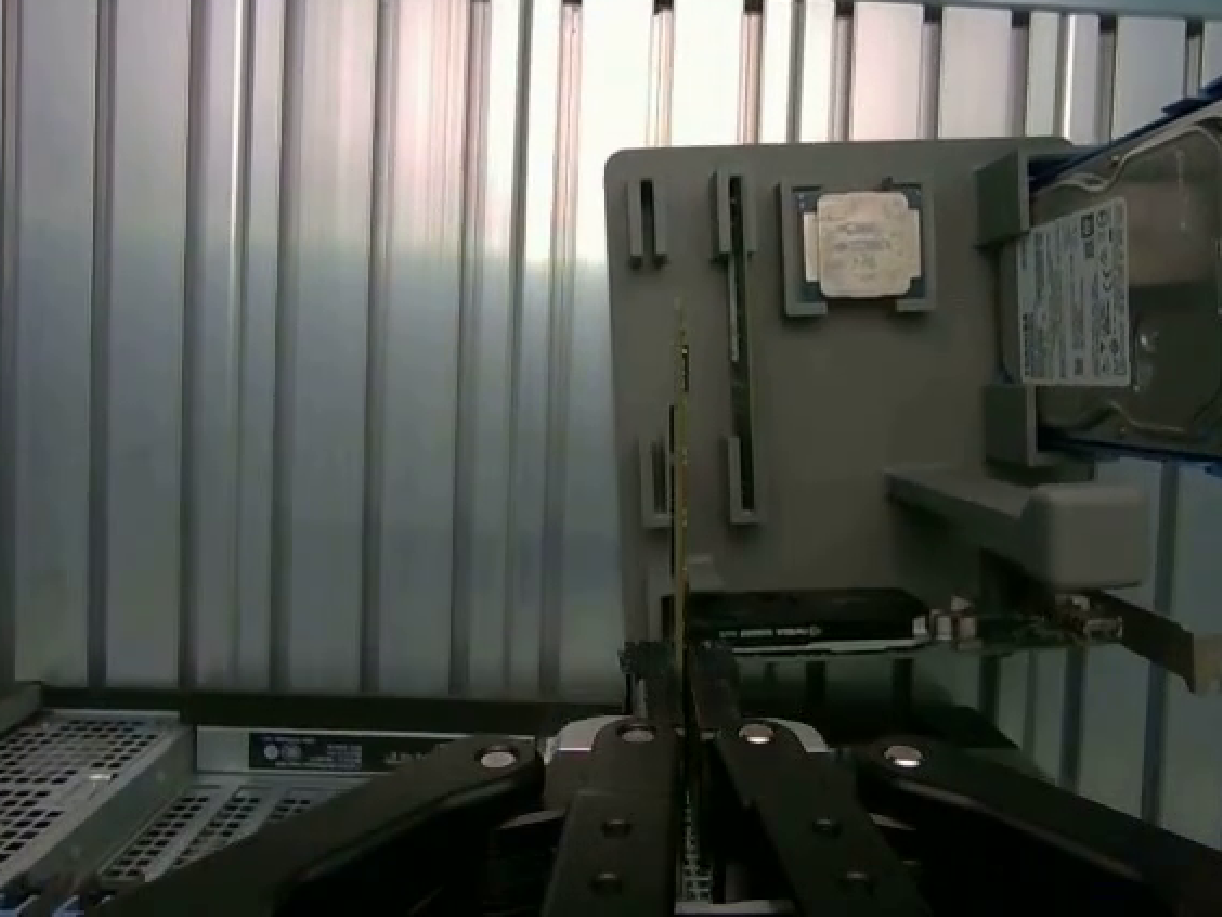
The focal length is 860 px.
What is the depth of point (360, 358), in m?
0.37
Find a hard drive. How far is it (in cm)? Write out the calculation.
Position in the image: (1155, 289)
Edges: (1150, 128), (1166, 453)
Span in pixels = sqrt((1166 - 1150)**2 + (453 - 128)**2) = 325 px
Physical span ~ 10.0 cm
Distance from the camera = focal length * physical span / span in pixels = 860 * 10.0 / 325 = 26.5 cm
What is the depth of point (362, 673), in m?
0.37
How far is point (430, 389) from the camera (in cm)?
37.1
